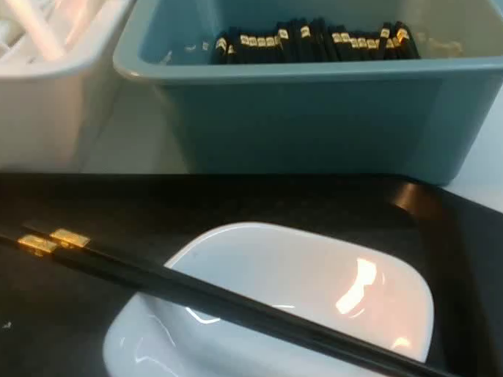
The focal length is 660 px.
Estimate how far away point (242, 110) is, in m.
0.373
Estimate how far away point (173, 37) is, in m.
0.445
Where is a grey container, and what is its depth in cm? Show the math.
Pixel: (383, 116)
Edge pixels: (151, 84), (501, 84)
Apparent size = 501 - 151 = 350 px
True size ≈ 18.8 cm
Distance = focal length · true size / apparent size = 660 · 18.8 / 350 = 35.5 cm
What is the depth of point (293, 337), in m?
0.255
